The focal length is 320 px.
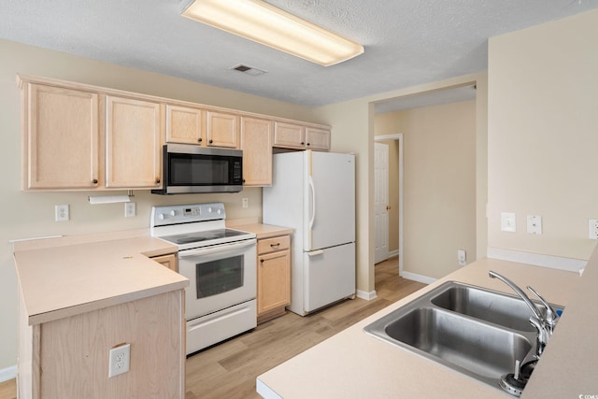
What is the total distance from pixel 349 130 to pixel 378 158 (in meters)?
1.67

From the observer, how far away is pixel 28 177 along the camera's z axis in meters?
2.01

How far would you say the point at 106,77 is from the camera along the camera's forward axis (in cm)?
257

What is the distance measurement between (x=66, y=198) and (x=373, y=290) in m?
3.17

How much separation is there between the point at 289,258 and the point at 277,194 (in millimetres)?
693

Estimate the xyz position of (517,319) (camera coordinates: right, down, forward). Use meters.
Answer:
(0.96, 0.53, 1.42)

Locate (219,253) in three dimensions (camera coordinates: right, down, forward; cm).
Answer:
(-66, 45, 266)

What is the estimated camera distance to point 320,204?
331cm

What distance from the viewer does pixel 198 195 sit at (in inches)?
124

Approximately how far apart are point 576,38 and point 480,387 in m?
2.02

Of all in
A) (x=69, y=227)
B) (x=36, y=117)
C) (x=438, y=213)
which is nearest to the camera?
(x=36, y=117)

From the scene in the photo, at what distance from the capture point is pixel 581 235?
180 centimetres

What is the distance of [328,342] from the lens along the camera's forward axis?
1030 millimetres

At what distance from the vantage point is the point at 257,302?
301 centimetres

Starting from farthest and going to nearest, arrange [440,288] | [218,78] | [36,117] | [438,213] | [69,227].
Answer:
[438,213], [218,78], [69,227], [36,117], [440,288]

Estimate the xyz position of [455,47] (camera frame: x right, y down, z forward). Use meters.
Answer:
(1.11, -1.08, 2.28)

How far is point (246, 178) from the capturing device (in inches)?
125

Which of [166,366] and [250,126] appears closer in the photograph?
[166,366]

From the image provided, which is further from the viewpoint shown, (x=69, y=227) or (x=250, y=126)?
(x=250, y=126)

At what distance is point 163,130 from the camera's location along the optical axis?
2.58 metres

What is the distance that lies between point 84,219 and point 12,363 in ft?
3.56

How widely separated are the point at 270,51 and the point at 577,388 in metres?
2.42

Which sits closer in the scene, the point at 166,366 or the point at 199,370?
the point at 166,366
